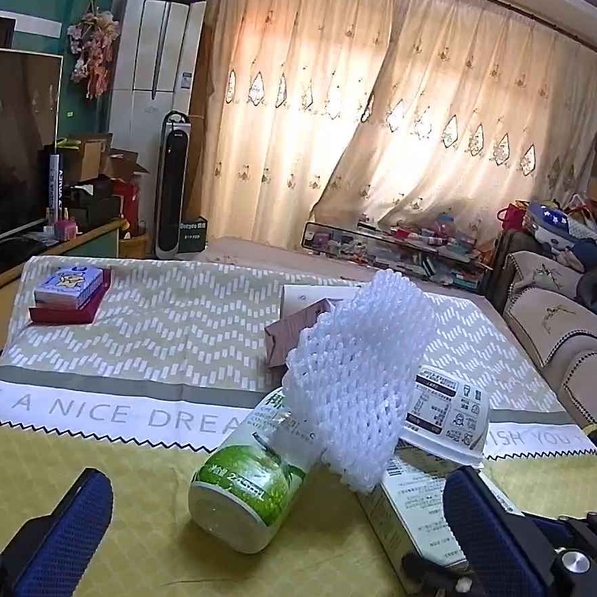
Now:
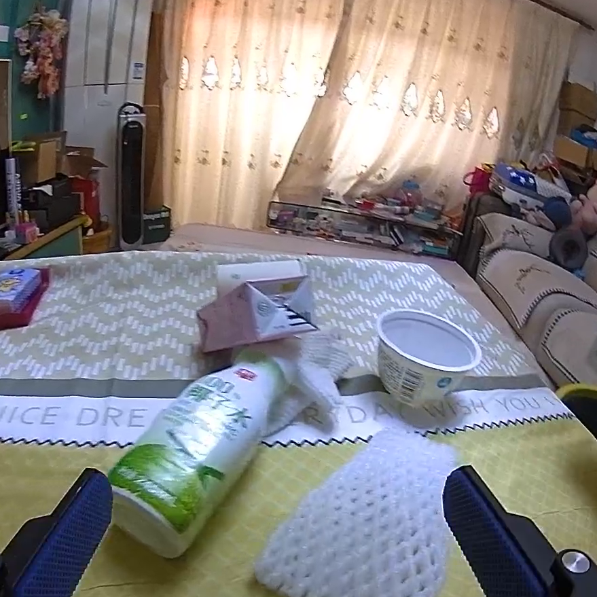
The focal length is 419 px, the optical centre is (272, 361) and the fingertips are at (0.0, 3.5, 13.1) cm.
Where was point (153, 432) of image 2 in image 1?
[239, 434]
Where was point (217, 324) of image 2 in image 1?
[285, 341]
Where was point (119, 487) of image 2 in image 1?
[211, 484]
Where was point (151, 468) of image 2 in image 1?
[240, 466]
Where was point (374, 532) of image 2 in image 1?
[429, 547]
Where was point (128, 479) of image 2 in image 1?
[220, 476]
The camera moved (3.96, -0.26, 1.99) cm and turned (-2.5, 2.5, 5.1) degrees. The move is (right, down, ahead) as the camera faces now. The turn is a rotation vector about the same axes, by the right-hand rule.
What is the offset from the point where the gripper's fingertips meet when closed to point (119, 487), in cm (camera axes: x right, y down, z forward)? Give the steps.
Same point in image 1: (211, 484)
Lens distortion: too large to triangulate
Depth by eye ≈ 17.9 cm
Right of the camera ≈ -7.1 cm
Down from the camera ≈ 5.9 cm
Offset = (right, down, depth) − fingertips = (-7.1, 5.9, 17.9) − (0.0, 3.5, 13.1) = (-7.1, 2.4, 4.8) cm
Is that point where the fingertips would close? no
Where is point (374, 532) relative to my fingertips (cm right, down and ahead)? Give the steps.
Same point in image 1: (429, 547)
Lens distortion: too large to triangulate
Depth by eye ≈ 19.5 cm
Right of the camera ≈ 5.2 cm
Down from the camera ≈ 8.7 cm
Offset = (right, down, depth) − fingertips = (5.2, 8.7, 19.5) − (0.0, 3.5, 13.1) = (5.2, 5.2, 6.4) cm
Is that point where the fingertips would close? no
